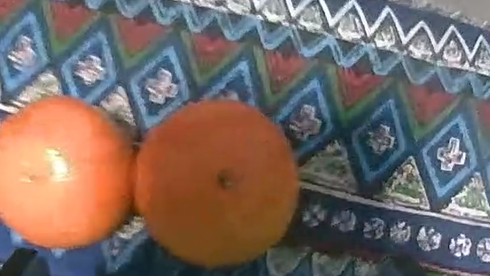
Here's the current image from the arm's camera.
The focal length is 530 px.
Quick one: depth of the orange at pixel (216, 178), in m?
Maybe 0.193 m.
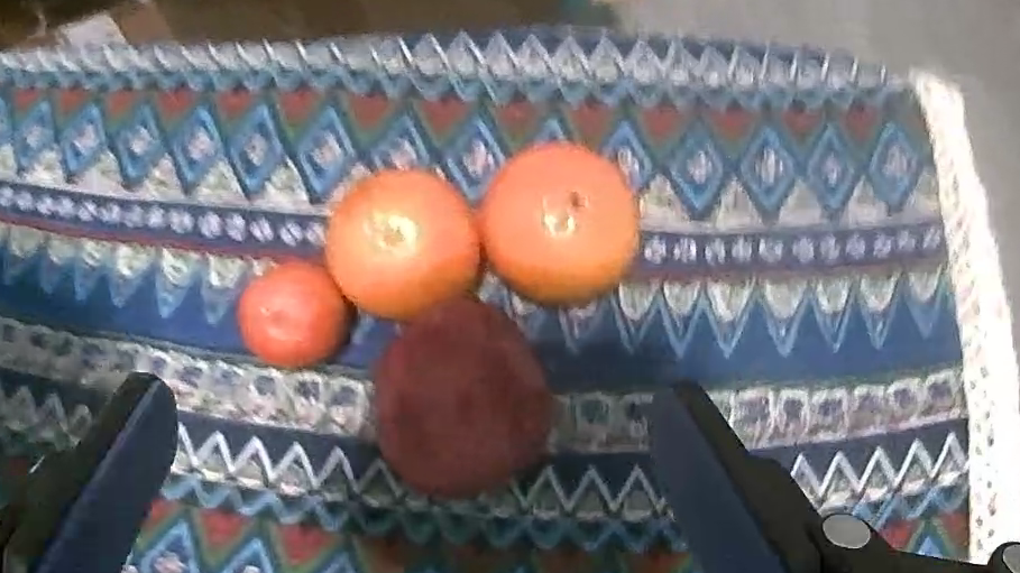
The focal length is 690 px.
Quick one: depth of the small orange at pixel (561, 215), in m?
Maybe 0.262 m.
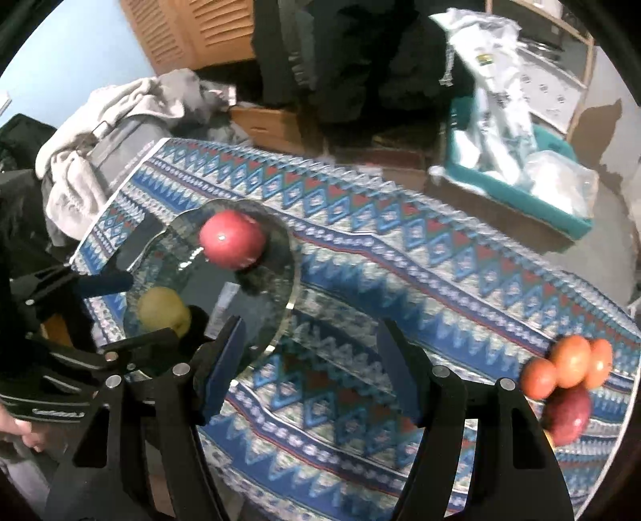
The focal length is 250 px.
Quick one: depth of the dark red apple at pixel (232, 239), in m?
Maybe 0.258 m.
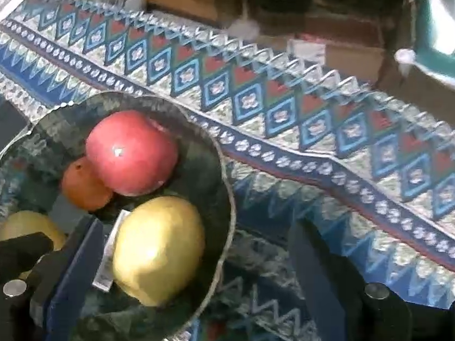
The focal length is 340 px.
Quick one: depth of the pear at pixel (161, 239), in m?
Maybe 0.211 m.
